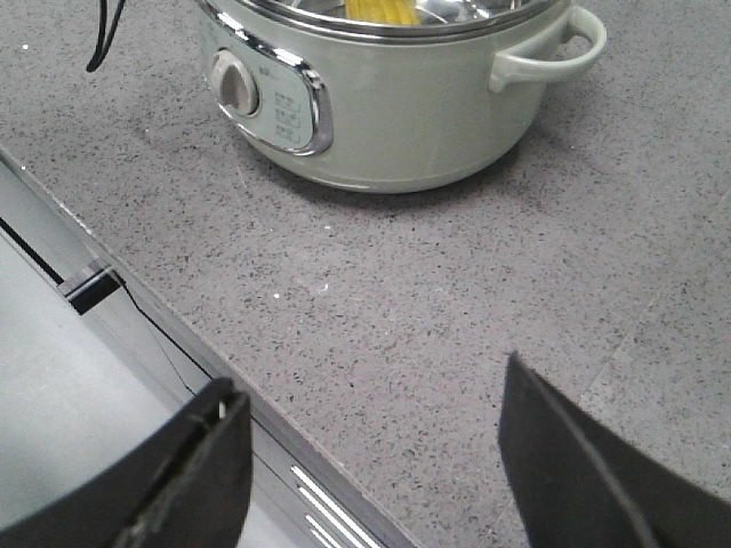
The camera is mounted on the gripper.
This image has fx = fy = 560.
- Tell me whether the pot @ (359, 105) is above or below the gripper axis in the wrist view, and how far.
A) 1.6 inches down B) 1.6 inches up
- B
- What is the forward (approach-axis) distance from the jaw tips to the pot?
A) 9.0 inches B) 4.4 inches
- A
